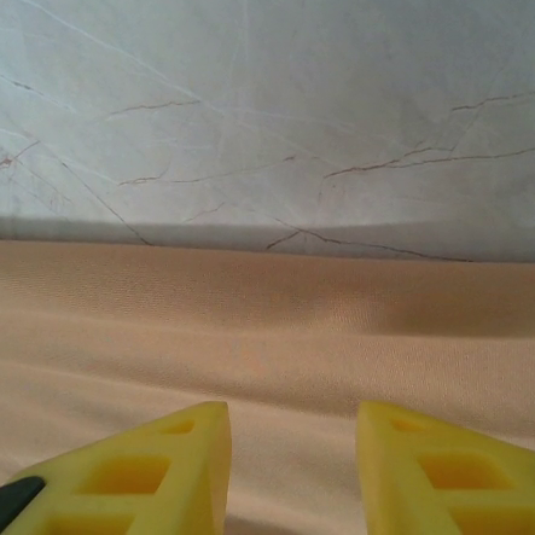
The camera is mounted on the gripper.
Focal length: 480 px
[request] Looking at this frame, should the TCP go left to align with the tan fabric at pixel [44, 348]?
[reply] yes
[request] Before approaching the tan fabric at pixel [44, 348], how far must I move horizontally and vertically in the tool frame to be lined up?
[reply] 0.081 m left, then 0.027 m down
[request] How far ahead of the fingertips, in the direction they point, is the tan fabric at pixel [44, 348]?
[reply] approx. 0.057 m
